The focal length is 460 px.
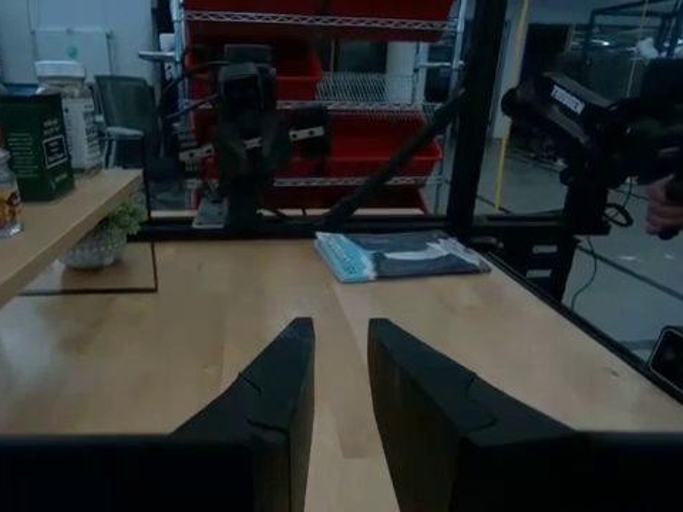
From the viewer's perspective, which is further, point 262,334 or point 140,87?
point 140,87

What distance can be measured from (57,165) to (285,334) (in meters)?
0.36

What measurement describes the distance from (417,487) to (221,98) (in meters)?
0.52

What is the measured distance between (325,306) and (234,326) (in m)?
0.11

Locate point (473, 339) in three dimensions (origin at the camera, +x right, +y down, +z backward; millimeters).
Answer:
(133, 85, -480)

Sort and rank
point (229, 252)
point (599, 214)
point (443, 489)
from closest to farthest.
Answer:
point (443, 489) → point (229, 252) → point (599, 214)

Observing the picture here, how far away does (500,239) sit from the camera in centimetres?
81.1

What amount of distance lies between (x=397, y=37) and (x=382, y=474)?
2335 millimetres

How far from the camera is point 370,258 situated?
2.154 feet

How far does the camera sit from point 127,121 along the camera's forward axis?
3344mm

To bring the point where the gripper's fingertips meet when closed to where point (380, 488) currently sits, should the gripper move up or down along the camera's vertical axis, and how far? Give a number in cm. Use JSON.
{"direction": "down", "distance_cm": 12.8}

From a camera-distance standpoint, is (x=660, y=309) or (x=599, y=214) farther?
(x=660, y=309)

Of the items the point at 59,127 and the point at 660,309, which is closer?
the point at 59,127

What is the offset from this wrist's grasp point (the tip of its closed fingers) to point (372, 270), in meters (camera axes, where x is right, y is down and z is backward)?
(0.038, 0.000, -0.504)

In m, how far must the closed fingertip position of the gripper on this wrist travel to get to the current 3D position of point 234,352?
0.34

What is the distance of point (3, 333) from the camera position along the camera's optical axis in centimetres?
42.5

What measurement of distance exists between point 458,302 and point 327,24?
1.83 metres

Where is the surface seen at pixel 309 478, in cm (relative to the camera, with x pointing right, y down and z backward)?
(-2.1, 14.5, -29.6)

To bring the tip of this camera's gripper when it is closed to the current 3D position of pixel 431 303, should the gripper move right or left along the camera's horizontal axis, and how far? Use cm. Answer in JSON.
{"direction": "right", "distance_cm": 10.4}

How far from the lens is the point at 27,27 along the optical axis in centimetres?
345.1

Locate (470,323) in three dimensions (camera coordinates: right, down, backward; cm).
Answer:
(13.8, 7.3, -50.9)

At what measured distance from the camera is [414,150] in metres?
0.75

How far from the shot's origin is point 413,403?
7.7 centimetres

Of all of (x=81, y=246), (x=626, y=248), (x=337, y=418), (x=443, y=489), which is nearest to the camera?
(x=443, y=489)

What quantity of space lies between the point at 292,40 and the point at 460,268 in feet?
5.91

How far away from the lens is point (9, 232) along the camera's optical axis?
0.895ft

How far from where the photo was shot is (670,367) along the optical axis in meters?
0.41
